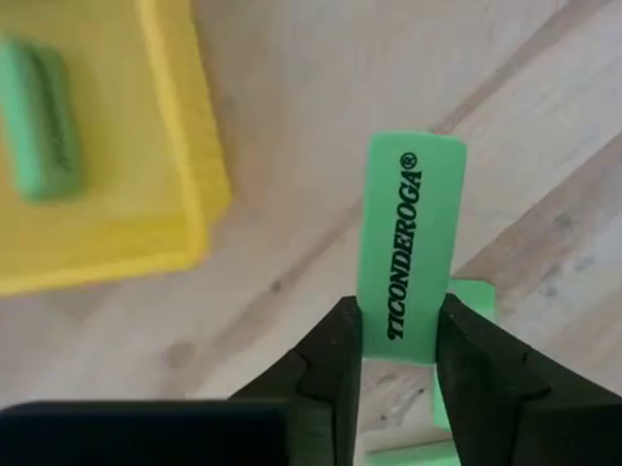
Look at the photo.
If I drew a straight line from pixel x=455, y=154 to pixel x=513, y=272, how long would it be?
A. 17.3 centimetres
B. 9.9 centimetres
B. 9.9 centimetres
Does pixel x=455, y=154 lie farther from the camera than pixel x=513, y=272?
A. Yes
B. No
B. No
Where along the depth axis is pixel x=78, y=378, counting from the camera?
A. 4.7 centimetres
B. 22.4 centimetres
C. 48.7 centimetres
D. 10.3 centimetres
B. 22.4 centimetres
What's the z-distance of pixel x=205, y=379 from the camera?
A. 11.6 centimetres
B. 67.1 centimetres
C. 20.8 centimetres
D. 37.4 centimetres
C. 20.8 centimetres
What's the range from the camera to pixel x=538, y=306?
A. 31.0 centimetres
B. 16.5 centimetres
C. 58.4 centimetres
B. 16.5 centimetres
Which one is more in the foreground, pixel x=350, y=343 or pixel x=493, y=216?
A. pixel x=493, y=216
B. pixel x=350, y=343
B. pixel x=350, y=343
